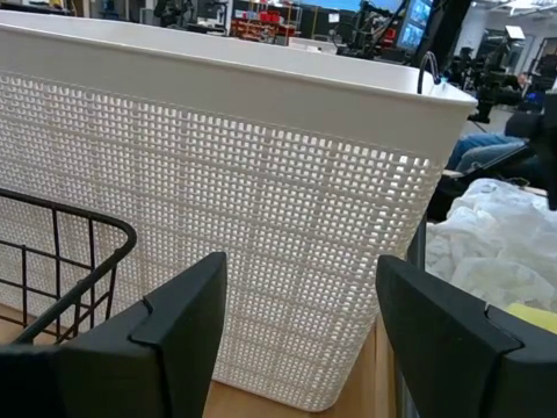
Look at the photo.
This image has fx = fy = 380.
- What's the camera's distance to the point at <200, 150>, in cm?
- I'd estimate 18.0cm.
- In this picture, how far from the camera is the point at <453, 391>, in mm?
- 71mm, roughly.
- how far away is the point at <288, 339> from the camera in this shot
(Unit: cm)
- It's roughly 22.8cm from the lens.
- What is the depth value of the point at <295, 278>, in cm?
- I'd say 20.4cm.
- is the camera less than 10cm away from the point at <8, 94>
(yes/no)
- No.
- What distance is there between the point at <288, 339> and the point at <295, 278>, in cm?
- 4.9cm
